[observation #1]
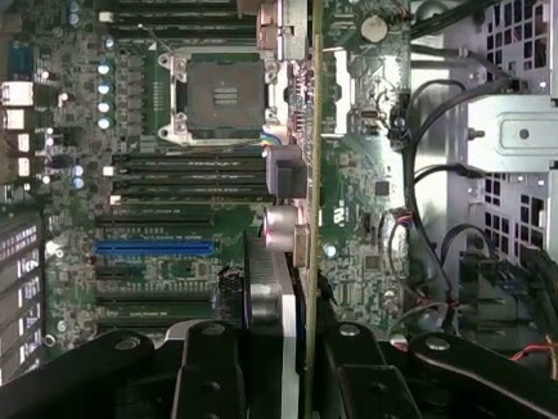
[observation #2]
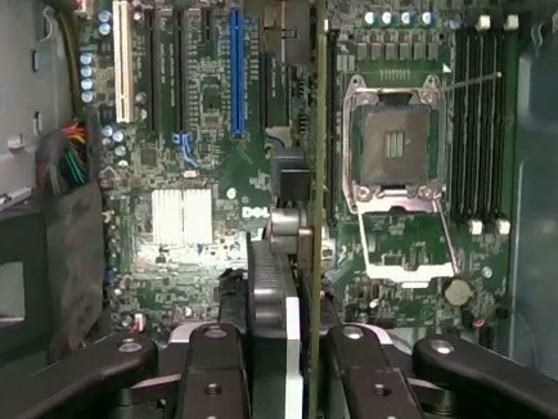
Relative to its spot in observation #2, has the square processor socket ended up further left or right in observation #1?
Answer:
left
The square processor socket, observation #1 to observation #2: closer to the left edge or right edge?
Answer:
right edge
